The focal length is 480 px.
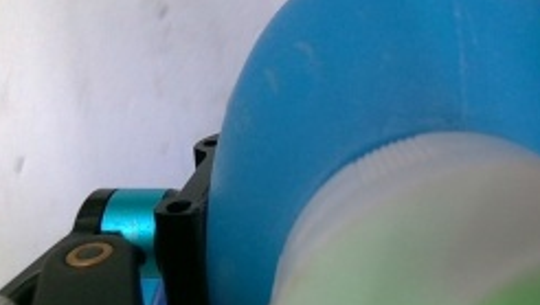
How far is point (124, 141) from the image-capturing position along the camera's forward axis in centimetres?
35.6

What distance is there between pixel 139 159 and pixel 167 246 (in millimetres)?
270

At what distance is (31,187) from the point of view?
14.48 inches

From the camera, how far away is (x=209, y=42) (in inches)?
13.25

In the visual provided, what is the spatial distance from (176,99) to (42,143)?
0.10 metres

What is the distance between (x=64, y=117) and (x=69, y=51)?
4.6cm

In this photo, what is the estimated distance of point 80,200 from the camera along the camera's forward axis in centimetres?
36.8

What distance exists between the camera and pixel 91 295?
0.08 m

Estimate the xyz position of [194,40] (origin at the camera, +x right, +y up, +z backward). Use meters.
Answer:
(-0.050, 0.077, -0.337)

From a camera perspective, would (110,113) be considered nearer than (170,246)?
No

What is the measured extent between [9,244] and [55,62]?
0.14 m

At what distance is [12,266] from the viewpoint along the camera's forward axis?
38.3 centimetres

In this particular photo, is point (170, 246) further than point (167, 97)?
No

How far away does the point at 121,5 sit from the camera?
33.4 centimetres

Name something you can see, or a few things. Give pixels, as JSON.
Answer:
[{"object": "blue bottle", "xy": [420, 77]}]

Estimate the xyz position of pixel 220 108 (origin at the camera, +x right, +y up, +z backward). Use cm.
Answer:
(-3.4, 3.1, -34.6)

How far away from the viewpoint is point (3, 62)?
1.140 ft

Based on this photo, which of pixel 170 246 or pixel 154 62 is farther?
pixel 154 62
